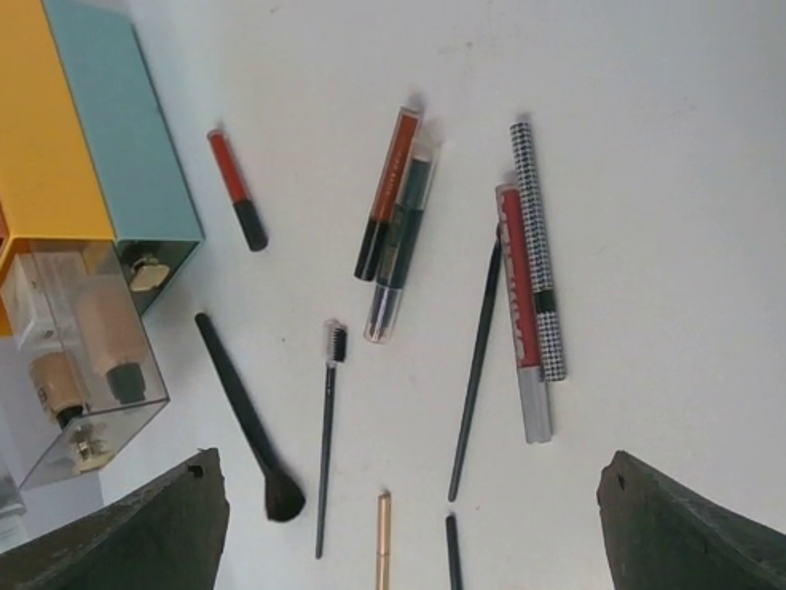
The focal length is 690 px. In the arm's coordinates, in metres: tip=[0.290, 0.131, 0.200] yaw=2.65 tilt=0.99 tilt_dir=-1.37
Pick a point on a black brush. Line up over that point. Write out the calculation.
Black brush: at (286, 501)
Where the gripper would land: (735, 359)
Gap right in the image ≈ -0.306 m
Gap up in the image ≈ -0.141 m
Image right, in the arm's axes = (cos(yaw), sin(yaw)) = (cos(2.65), sin(2.65)) = (-0.882, 0.472)
Image up, in the arm's axes = (-sin(yaw), cos(yaw)) = (-0.472, -0.882)
Move = gap right * image right + gap up * image up = -0.306 * (-0.882, 0.472) + (-0.141) * (-0.472, -0.882) = (0.336, -0.020) m
New position = tip + move = (0.290, 0.131) + (0.336, -0.020) = (0.626, 0.111) m
Distance to move = sqrt(0.336^2 + (-0.020)^2) = 0.337 m
Lined up before moving (within 0.02 m)? 0.337 >= 0.02, so no
